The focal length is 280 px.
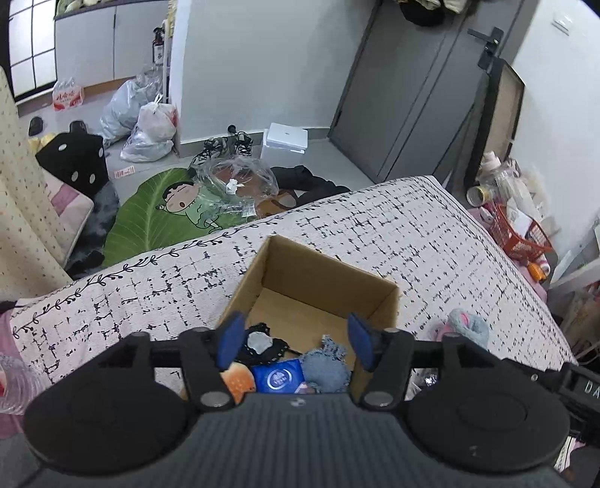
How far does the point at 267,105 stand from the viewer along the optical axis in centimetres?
124.4

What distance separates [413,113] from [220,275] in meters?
1.207

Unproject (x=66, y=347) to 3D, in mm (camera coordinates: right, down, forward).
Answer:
(-270, 114, 228)

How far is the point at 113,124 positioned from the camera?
3.445ft

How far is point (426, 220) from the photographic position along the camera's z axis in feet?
1.707

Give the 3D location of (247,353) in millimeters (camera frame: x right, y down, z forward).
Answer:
(-50, 104, 266)

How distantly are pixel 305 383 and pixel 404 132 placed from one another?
4.199ft

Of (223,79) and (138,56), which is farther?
(138,56)

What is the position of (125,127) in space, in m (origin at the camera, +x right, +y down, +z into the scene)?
(-0.849, -0.609, 1.095)

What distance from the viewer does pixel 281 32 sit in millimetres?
952

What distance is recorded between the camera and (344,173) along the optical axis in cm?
142.4

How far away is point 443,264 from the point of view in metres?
0.458

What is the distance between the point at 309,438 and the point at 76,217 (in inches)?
38.81

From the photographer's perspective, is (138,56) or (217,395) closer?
(217,395)

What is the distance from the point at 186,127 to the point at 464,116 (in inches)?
47.97

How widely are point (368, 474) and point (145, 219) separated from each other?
1.061 m

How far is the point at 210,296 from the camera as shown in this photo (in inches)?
12.98

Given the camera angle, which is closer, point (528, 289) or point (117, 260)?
point (528, 289)

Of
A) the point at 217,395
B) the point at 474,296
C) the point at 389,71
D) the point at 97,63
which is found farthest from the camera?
the point at 97,63

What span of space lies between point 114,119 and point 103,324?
1.253m

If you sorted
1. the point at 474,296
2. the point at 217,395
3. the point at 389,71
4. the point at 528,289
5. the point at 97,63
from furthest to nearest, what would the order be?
the point at 97,63 > the point at 389,71 > the point at 528,289 > the point at 474,296 > the point at 217,395

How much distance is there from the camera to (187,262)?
13.41 inches

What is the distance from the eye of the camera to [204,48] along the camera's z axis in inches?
33.65
